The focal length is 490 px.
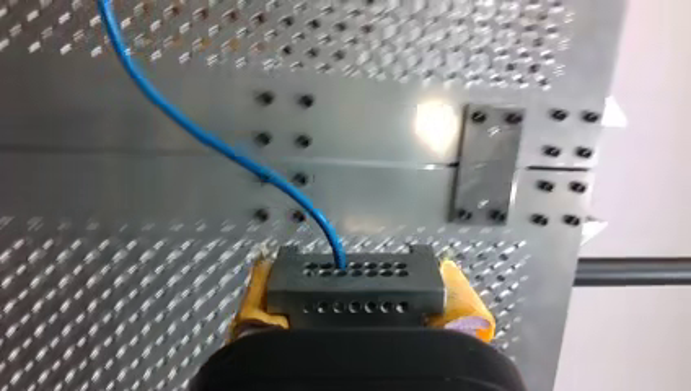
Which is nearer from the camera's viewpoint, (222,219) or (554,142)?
(222,219)

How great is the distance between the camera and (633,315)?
1.659ft

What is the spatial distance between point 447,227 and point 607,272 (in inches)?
7.54

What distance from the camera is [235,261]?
1.308ft

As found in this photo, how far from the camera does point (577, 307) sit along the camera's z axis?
1.631 ft

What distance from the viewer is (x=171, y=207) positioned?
0.381 m

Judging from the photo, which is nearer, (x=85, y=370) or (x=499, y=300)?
(x=85, y=370)

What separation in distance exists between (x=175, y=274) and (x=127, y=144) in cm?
10.7

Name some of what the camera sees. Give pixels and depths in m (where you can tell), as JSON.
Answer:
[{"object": "small rectangular metal plate", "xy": [488, 163], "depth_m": 0.407}, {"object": "grey rectangular connector block", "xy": [351, 276]}]

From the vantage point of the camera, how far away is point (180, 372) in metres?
0.414

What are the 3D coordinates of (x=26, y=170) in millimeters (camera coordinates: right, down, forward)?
(-233, -28, 358)

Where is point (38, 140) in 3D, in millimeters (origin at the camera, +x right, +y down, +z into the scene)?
(-222, -49, 354)

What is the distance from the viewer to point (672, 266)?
504 mm

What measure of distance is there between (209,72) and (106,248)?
0.157m

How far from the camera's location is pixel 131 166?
36.9 centimetres

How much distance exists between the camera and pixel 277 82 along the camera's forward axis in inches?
14.58

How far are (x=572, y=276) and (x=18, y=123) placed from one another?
18.43 inches

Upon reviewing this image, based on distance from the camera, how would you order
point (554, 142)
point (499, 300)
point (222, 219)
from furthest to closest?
point (499, 300) → point (554, 142) → point (222, 219)
